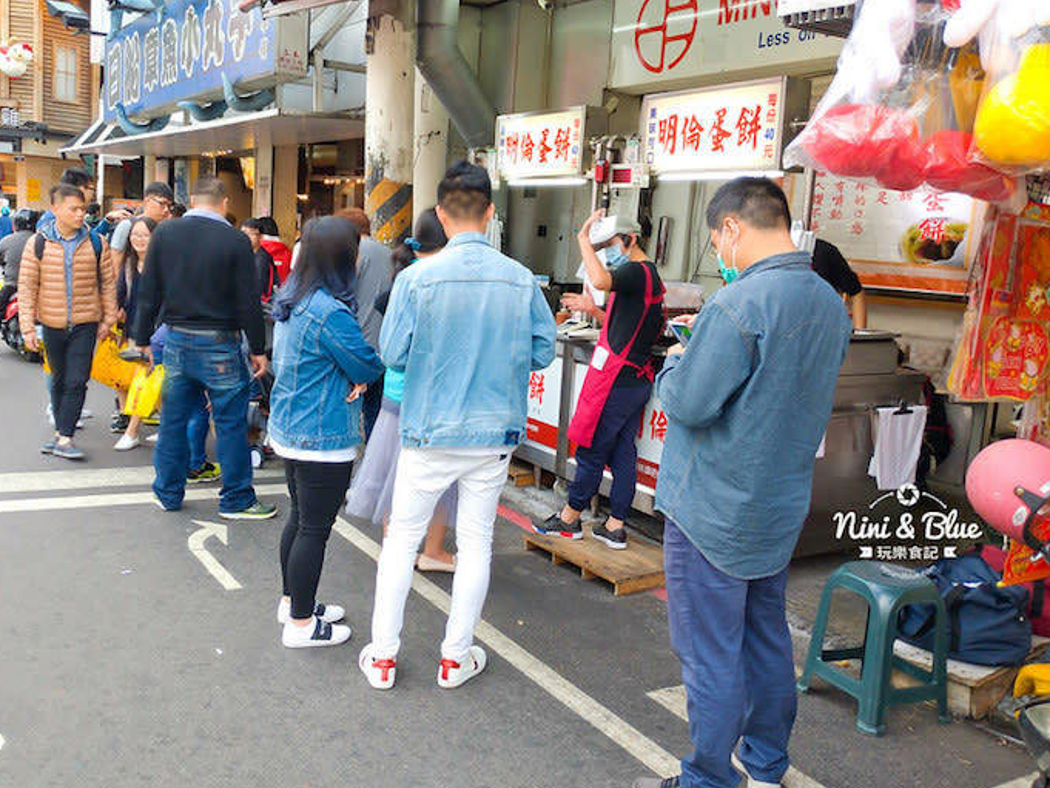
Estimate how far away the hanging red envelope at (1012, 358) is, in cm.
386.3
